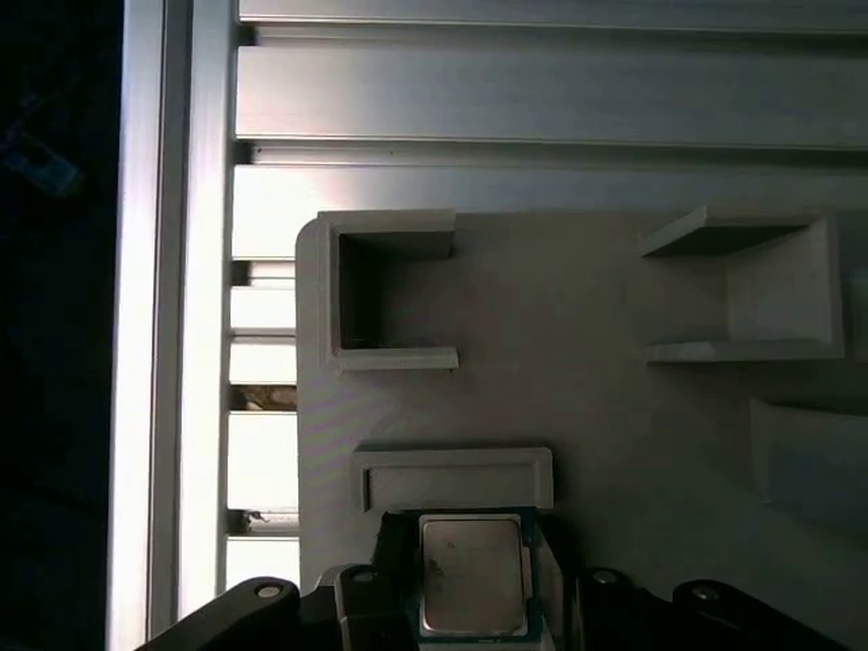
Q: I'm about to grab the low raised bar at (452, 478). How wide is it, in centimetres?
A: about 1.7 centimetres
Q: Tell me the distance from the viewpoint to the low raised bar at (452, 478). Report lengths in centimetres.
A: about 15.7 centimetres
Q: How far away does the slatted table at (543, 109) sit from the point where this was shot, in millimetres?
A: about 177 millimetres
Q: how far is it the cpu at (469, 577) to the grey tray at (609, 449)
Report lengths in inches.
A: about 2.3 inches
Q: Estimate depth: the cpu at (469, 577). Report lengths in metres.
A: about 0.152 metres
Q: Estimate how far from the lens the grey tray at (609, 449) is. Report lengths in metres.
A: about 0.167 metres
